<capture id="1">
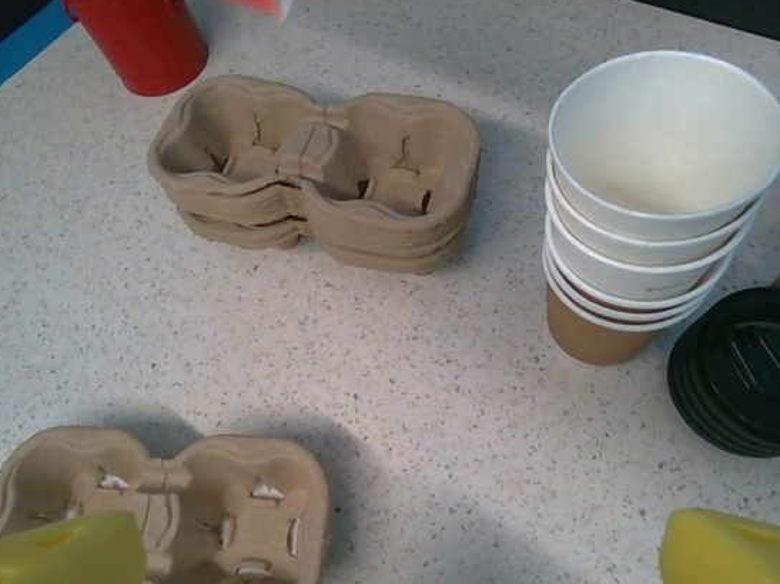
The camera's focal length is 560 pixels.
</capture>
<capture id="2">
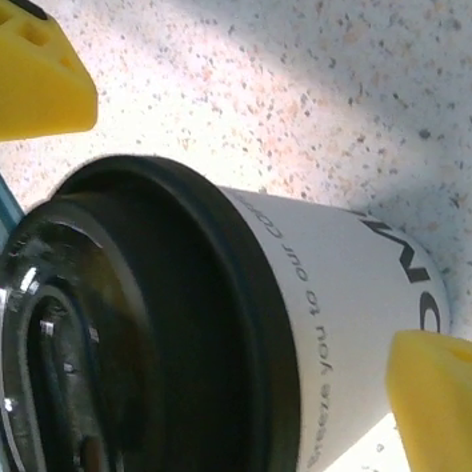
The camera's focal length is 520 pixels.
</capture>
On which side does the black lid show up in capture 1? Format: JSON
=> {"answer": "right"}
